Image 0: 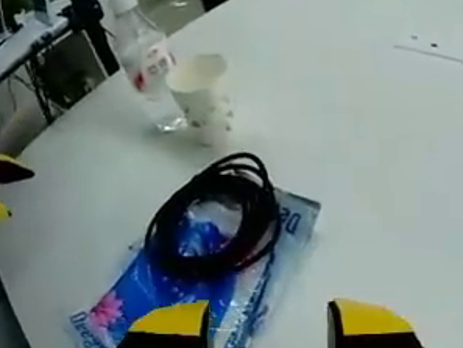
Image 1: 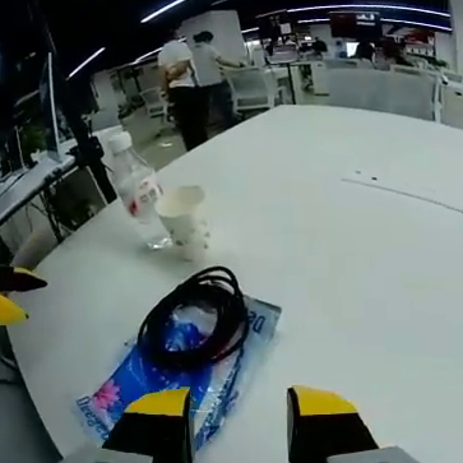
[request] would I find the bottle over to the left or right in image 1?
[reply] left
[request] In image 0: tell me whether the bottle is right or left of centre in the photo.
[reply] left
